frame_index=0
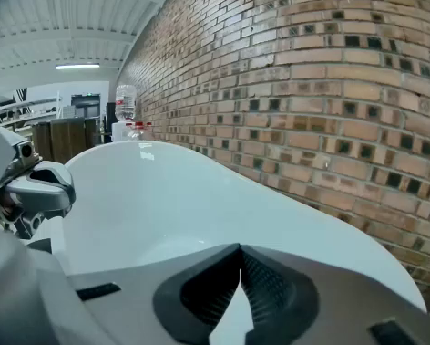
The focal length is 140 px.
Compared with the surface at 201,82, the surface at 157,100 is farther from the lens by 48.4 centimeters.
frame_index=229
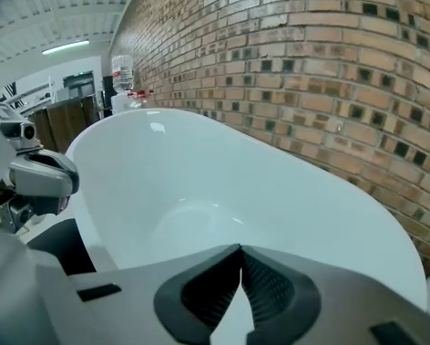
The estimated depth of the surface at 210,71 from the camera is 63.8 centimeters.
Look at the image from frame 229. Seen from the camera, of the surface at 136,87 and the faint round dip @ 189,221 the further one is the surface at 136,87.
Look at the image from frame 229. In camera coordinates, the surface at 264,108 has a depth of 51.2 centimeters.
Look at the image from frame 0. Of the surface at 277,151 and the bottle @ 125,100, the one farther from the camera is the bottle @ 125,100.
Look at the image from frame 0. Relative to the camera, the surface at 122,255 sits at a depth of 59.4 centimeters.
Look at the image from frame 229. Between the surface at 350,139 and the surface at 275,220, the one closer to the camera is the surface at 350,139.
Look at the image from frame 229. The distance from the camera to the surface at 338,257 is 31.8 centimeters.
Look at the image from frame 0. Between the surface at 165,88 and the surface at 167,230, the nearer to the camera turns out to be the surface at 167,230.
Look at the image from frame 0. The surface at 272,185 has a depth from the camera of 51.4 centimeters.
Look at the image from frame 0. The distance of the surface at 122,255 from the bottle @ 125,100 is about 162.9 centimeters.
